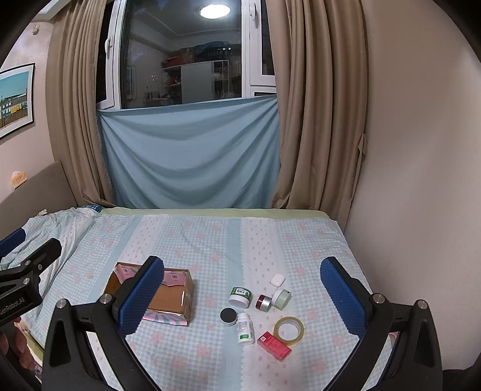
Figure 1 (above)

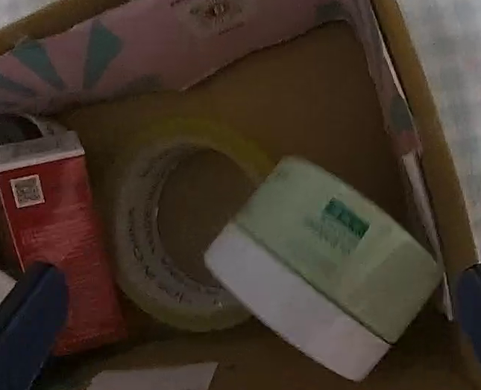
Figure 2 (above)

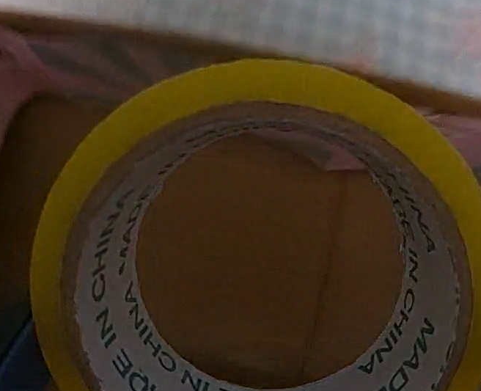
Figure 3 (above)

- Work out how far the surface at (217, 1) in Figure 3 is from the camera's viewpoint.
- 24.8 cm
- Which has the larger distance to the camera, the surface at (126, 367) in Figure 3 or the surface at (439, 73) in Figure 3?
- The surface at (439, 73) in Figure 3
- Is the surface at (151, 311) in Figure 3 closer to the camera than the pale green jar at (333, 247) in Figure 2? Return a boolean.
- False
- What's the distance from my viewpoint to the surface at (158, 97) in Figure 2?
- 21.7 cm
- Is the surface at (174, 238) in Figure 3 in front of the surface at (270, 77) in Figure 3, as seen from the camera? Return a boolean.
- False
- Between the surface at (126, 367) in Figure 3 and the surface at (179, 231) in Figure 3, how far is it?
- 12.9 cm
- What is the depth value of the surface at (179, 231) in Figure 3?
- 23.2 cm
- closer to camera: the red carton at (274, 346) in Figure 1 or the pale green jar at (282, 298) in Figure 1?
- The red carton
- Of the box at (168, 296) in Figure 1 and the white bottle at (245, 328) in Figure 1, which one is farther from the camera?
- The box
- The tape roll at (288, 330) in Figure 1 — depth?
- 42.1 cm
